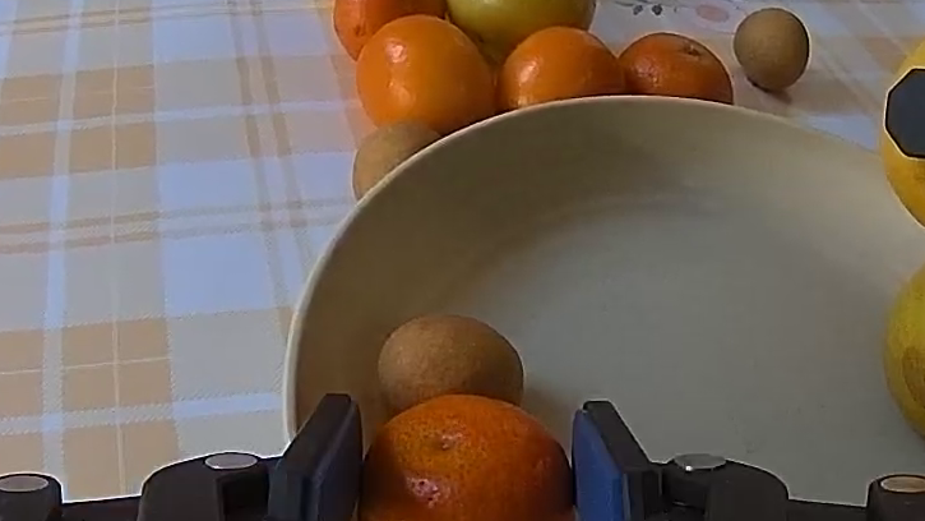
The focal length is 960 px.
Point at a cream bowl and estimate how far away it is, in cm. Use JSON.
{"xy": [681, 224], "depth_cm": 25.0}
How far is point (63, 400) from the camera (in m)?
0.192
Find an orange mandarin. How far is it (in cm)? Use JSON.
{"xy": [465, 510], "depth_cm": 13.3}
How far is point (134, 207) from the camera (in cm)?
23.8
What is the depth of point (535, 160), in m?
0.241
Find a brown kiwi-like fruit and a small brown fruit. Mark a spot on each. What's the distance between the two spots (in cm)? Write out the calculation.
Brown kiwi-like fruit: at (451, 362), depth ≈ 18.1 cm
Small brown fruit: at (772, 50), depth ≈ 30.9 cm
Difference in the image plane ≈ 13.4 cm
Depth difference = 30.9 - 18.1 = 12.8 cm
Total distance = √(difference in the image plane² + depth difference²) = √(13.4² + 12.8²) = 18.5 cm
